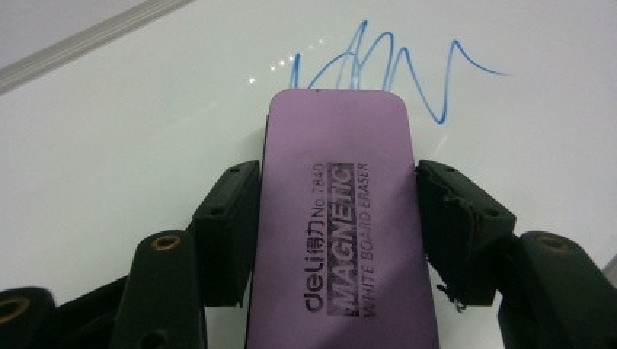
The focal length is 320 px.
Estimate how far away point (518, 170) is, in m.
0.134
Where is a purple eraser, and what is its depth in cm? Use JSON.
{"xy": [341, 295], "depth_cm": 7.7}
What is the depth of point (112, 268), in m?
0.124
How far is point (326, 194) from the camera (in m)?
0.089
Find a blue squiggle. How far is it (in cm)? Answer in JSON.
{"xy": [358, 60], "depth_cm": 16.5}
